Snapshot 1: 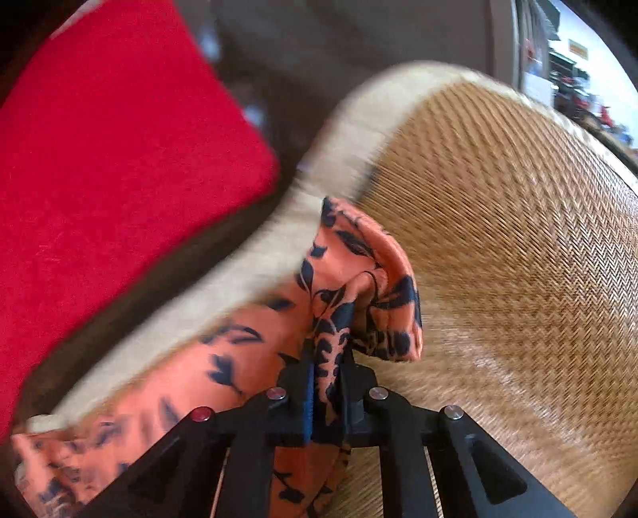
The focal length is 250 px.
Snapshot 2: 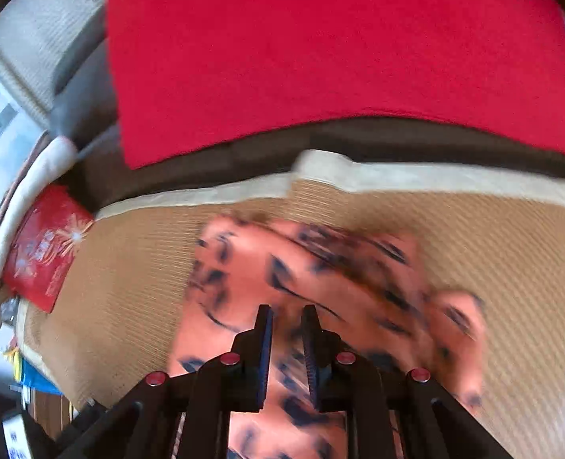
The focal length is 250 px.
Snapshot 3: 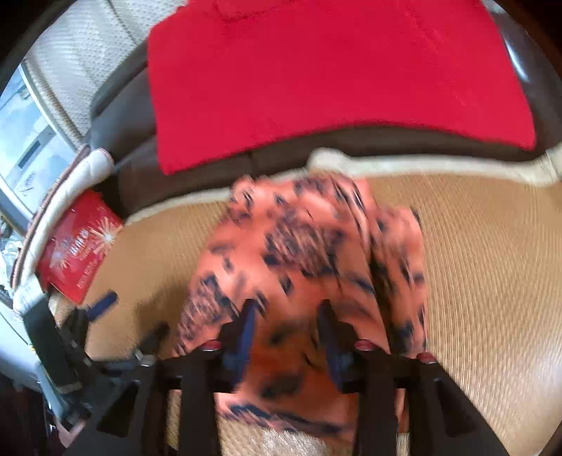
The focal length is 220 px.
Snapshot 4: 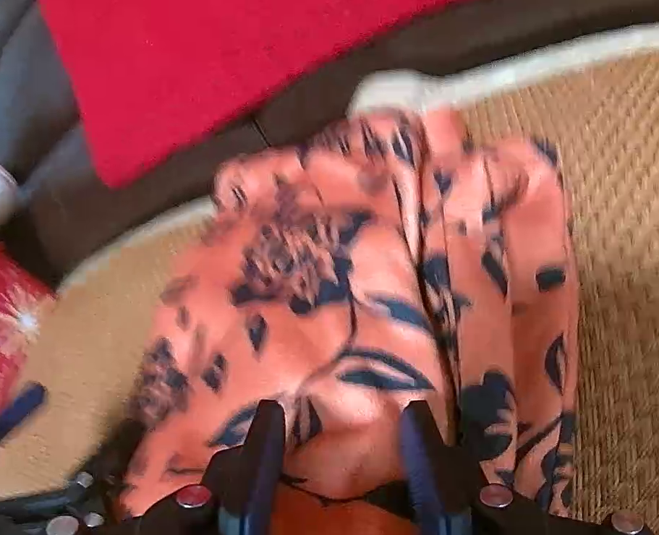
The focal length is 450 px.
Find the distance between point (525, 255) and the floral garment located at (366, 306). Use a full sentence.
Measured point to point, point (525, 255) and the floral garment located at (366, 306) are 6.4cm apart.
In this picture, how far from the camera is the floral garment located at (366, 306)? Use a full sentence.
The distance between the camera and the floral garment located at (366, 306) comes out to 14.8cm.
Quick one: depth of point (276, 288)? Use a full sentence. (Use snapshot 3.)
In camera coordinates, point (276, 288) has a depth of 16.0cm.
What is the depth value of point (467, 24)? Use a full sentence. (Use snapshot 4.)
Point (467, 24) has a depth from the camera of 29.8cm.
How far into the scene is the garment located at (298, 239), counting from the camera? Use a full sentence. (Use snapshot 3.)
Looking through the camera, the garment located at (298, 239) is about 18.1cm away.
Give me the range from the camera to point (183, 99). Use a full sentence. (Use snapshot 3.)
By my estimate, point (183, 99) is 33.8cm from the camera.
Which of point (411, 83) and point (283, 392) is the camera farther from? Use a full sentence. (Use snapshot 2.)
Between point (411, 83) and point (283, 392), the one lying at greater depth is point (411, 83).
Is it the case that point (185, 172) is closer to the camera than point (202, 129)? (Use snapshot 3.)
No.
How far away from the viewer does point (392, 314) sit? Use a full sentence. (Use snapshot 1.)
Point (392, 314) has a depth from the camera of 10.0cm.
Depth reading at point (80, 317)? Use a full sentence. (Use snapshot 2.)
The distance between the camera and point (80, 317) comes out to 30.6cm.
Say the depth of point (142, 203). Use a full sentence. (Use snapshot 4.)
The distance from the camera to point (142, 203) is 51.9cm.
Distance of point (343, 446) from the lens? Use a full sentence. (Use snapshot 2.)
Point (343, 446) appears at a camera distance of 8.7cm.
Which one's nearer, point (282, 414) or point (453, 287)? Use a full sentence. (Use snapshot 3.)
Measured from the camera, the closer of point (282, 414) and point (453, 287) is point (282, 414).
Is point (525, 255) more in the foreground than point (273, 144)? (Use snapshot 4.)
Yes.
